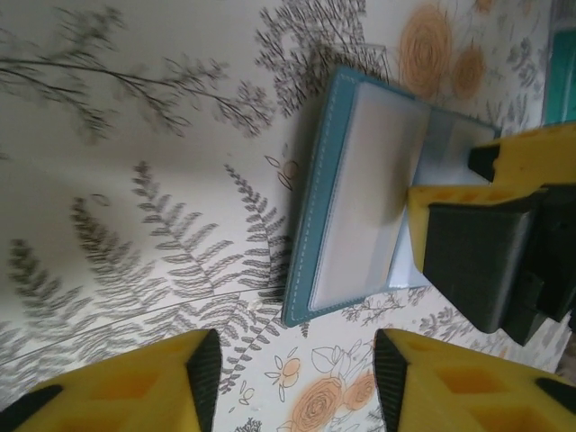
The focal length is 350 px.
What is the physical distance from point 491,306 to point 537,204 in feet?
0.145

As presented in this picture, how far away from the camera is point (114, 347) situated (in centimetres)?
11.6

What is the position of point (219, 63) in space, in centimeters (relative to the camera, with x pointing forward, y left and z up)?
(11.0, 2.3, 4.8)

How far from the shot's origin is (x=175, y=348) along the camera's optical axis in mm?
79

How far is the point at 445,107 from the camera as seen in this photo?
187 mm

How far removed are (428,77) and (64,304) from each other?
0.587ft

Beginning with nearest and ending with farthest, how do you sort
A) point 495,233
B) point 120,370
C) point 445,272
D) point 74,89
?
point 120,370 → point 74,89 → point 495,233 → point 445,272

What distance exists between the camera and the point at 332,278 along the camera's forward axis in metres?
0.158

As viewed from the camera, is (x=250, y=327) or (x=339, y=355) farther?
(x=339, y=355)

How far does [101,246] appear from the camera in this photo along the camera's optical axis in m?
0.104

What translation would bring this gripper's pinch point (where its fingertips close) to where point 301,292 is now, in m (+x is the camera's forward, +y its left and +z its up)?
(0.054, -0.002, 0.003)

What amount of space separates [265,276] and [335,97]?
7.6 centimetres

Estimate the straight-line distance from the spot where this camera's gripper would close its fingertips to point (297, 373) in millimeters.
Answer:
97

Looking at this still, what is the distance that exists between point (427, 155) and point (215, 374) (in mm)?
141

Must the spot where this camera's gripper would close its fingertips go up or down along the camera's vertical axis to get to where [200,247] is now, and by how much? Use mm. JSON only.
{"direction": "up", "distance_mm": 24}

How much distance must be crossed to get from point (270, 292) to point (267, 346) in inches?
1.10

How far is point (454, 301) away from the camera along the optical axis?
149mm

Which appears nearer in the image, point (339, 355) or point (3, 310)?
point (3, 310)

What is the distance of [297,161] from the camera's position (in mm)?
139

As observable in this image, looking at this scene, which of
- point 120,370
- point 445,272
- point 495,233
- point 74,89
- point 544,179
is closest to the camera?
point 120,370

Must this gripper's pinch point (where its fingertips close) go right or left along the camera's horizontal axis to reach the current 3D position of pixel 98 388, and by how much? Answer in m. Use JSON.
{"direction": "left", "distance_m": 0.037}

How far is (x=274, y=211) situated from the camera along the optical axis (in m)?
0.139

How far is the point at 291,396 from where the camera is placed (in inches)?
7.12

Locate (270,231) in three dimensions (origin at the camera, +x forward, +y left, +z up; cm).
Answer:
(14.1, 0.8, -0.6)

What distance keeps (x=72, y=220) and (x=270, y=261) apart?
0.241ft

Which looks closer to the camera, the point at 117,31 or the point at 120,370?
the point at 120,370

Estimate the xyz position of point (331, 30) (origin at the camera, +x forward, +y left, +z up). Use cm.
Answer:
(13.0, -1.5, 7.0)
